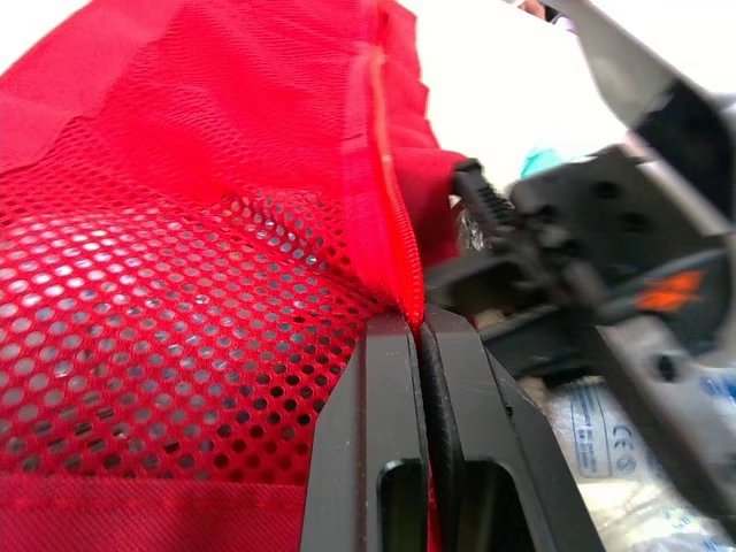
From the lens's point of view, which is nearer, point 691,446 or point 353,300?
point 691,446

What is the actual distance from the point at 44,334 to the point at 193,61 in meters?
0.117

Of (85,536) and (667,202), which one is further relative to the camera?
(667,202)

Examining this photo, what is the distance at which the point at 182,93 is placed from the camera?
0.511ft

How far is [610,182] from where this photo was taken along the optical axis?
10.8cm

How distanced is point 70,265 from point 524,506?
0.352 ft

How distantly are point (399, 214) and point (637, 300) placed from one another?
5.5 cm

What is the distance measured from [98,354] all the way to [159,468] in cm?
2.9

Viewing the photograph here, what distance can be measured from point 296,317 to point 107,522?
0.054 metres

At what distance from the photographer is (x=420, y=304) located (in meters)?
0.091

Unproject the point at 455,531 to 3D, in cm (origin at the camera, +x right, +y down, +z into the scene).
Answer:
(1.2, 3.5, 6.1)

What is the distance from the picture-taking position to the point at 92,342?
9.4 cm

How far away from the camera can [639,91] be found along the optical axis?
8.4cm

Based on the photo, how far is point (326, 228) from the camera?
12.7 cm

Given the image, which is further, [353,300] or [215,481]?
[353,300]

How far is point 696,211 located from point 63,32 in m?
0.212

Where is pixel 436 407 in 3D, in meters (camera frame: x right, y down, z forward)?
(0.010, 0.019, 0.067)

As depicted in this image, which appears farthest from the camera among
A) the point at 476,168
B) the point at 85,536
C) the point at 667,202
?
the point at 476,168

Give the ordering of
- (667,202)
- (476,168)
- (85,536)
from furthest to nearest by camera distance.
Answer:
1. (476,168)
2. (667,202)
3. (85,536)

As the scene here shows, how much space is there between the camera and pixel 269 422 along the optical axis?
0.304 feet

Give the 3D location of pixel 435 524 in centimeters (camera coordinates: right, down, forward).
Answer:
(0.9, 3.6, 6.5)

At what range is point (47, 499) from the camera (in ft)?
0.238

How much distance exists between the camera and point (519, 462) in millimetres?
58
